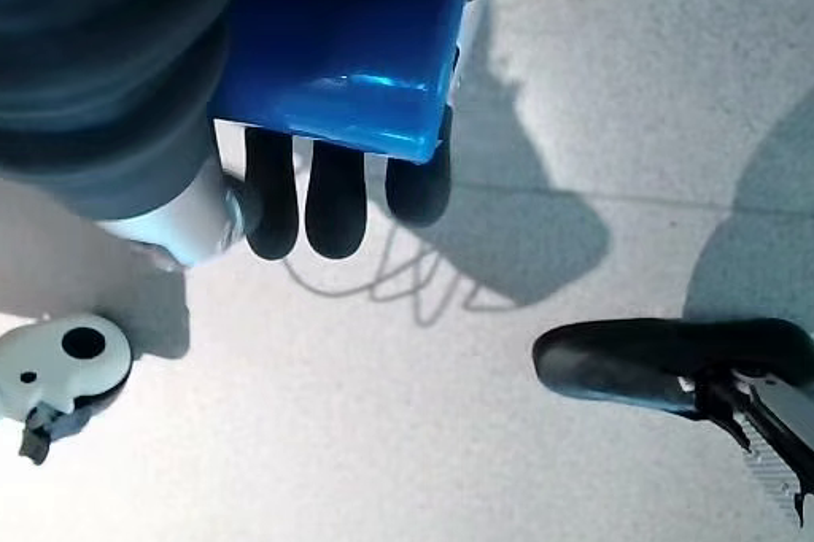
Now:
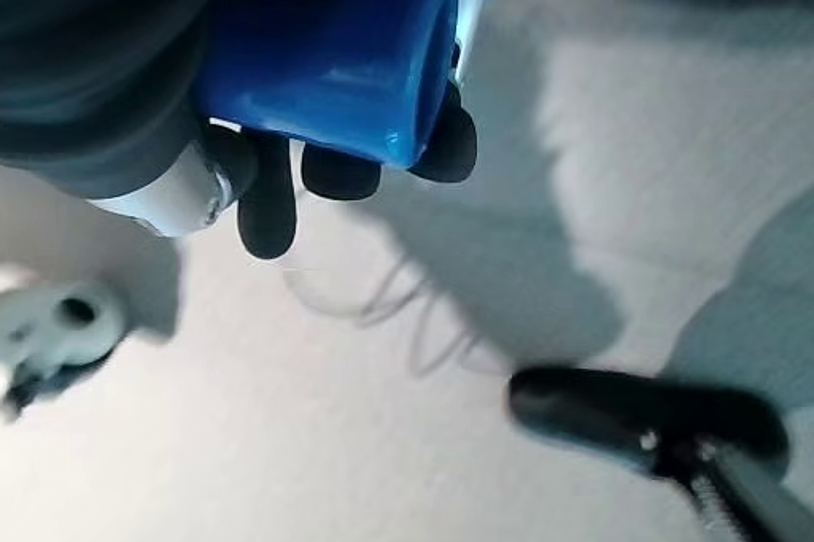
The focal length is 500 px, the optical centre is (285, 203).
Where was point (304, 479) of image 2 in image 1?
[343, 469]
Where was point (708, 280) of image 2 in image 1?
[721, 214]
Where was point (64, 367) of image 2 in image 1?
[83, 399]
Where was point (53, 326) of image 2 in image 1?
[64, 359]
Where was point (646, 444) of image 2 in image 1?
[685, 386]
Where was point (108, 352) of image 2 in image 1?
[126, 374]
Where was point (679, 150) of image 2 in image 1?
[677, 87]
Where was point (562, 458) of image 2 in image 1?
[596, 410]
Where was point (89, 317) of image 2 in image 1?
[100, 344]
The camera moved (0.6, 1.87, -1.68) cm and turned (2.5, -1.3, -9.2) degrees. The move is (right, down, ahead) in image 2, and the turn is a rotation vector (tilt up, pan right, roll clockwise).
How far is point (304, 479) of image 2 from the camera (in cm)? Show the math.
In image 1: (343, 469)
Lens distortion: small
With the camera's turn undone = (343, 469) rotated by (-2.5, 1.3, 9.2) degrees = (310, 505)
Disparity in y = 505 - 479 = 26 px
Pixels from centre = 505 - 203 = 302 px
Depth = (focal length * move down - pixels from centre * move ahead) / disparity = (500 * 1.87 - 302 * (-1.68)) / 26 = (935 - (-507.36)) / 26 = 1442.36 / 26 = 55.5 cm
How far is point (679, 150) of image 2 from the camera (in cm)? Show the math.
In image 1: (677, 87)
Lens distortion: small
With the camera's turn undone = (677, 87) rotated by (-2.5, 1.3, 9.2) degrees = (705, 173)
Disparity in x = 705 - 679 = 26 px
Pixels from centre = 705 - 285 = 420 px
Depth = (focal length * move right - pixels from centre * move ahead) / disparity = (500 * 0.6 - 420 * (-1.68)) / 26 = (300 - (-705.6)) / 26 = 1005.6 / 26 = 38.7 cm
